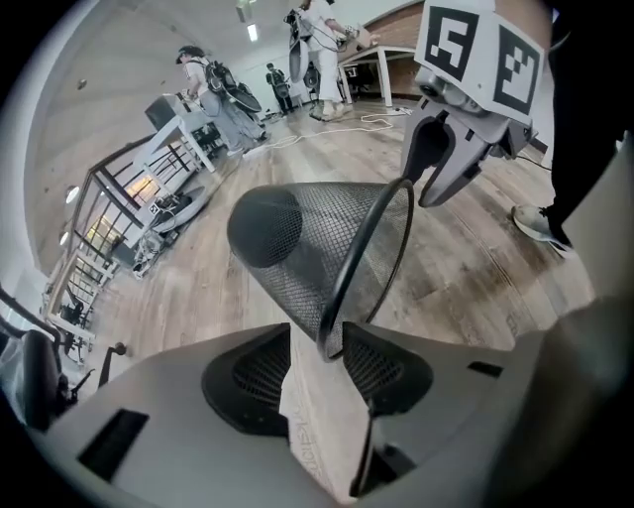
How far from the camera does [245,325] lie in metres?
0.31

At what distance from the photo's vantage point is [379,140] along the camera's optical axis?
657 millimetres

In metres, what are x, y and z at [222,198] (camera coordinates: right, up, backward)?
(-0.547, 0.322, -0.775)

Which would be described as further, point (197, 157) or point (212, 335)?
point (197, 157)

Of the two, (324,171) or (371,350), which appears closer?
(371,350)

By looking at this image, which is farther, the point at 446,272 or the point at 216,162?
the point at 216,162

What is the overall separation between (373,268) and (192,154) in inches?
145.79

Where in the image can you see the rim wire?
(342,298)

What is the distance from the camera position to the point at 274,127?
1953mm

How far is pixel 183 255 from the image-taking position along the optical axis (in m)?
0.57

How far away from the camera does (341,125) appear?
99.5 cm

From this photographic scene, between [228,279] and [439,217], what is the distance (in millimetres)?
621

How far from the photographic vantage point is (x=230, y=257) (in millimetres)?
458

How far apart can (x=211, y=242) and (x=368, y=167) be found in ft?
2.33

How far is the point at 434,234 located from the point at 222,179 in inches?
55.58

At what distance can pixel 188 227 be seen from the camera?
73.0 centimetres

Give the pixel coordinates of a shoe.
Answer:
[540,223]

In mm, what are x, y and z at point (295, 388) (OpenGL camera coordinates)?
(-34, -248, -216)

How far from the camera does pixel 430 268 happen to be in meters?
0.27
